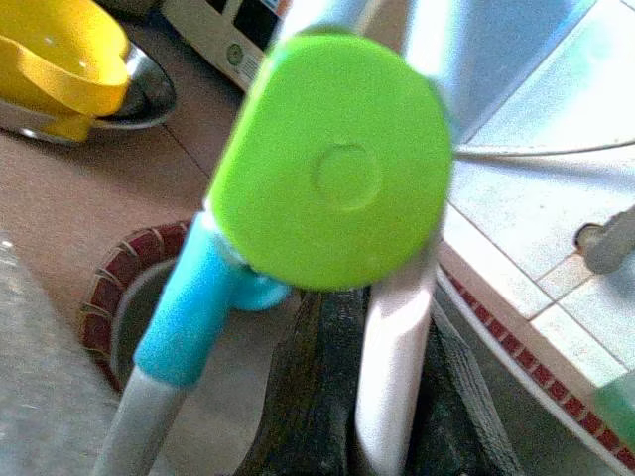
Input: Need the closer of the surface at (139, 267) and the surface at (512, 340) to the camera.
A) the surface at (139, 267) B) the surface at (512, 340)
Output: A
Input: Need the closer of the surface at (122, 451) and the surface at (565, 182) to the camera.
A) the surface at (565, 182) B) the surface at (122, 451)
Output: B
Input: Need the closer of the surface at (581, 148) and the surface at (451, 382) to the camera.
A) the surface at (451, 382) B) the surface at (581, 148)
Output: A
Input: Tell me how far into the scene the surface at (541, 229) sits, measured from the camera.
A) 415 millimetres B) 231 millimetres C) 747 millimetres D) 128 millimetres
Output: A
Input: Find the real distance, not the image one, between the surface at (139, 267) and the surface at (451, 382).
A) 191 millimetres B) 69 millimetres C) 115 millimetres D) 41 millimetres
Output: A
